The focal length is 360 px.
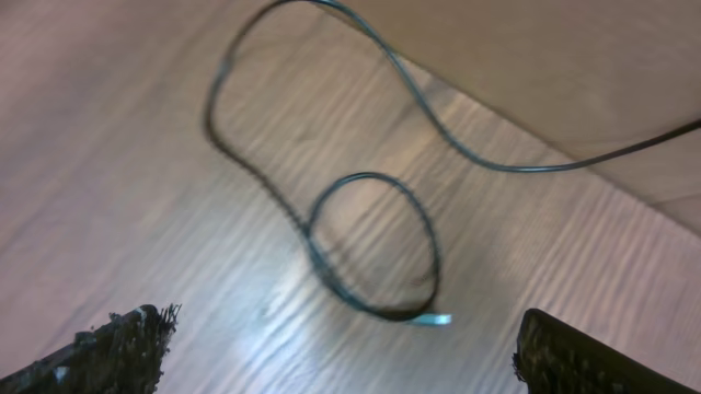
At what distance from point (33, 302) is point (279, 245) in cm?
19.6

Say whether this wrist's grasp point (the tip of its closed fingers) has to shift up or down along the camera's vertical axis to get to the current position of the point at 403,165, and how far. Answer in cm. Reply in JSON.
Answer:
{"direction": "up", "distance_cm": 6.0}

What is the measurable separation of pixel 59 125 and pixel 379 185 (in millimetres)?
285

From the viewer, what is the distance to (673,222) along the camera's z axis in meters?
0.290

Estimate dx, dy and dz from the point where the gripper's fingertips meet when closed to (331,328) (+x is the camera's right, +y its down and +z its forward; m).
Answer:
(-0.012, 0.067, 0.176)

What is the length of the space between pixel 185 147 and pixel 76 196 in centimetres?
9.8

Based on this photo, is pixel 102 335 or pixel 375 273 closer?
pixel 102 335

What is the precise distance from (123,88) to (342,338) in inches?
11.39

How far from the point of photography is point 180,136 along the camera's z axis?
0.306m

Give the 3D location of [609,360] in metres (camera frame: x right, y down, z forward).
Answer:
(0.049, 0.031, 0.066)

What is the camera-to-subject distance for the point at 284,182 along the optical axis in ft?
0.974

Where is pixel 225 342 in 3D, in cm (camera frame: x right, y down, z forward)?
(-9.3, 11.2, 26.9)

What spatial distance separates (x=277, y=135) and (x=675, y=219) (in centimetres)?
34.0

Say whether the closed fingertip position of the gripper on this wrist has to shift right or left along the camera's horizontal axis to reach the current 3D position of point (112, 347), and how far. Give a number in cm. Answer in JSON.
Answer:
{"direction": "left", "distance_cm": 4.8}

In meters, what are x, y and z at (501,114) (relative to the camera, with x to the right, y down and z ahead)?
(0.136, -0.072, 0.314)

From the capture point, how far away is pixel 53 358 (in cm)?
6.4

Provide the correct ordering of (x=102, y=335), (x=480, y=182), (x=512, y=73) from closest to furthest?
(x=102, y=335), (x=512, y=73), (x=480, y=182)

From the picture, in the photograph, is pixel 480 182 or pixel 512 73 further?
pixel 480 182

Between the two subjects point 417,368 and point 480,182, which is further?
point 480,182

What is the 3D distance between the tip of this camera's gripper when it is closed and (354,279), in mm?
187

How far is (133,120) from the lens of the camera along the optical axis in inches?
12.19

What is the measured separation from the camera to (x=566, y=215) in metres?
0.291

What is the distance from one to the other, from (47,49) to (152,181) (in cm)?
17.0

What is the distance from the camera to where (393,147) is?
0.304 meters

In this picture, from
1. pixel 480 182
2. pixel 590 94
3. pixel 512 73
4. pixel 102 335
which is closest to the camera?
pixel 102 335

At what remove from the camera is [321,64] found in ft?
1.056

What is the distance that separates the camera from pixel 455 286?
0.912 ft
